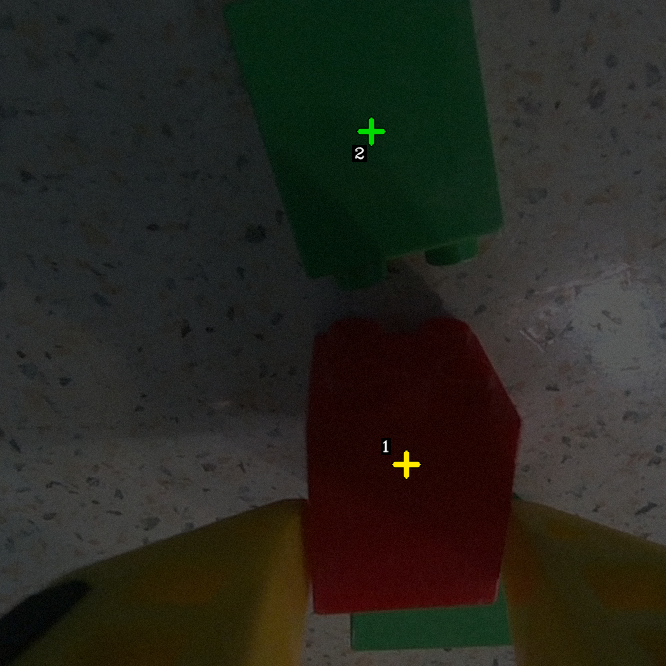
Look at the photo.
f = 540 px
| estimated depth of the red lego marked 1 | 8 cm |
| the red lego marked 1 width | 3 cm |
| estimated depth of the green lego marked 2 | 8 cm |
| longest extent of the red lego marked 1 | 5 cm |
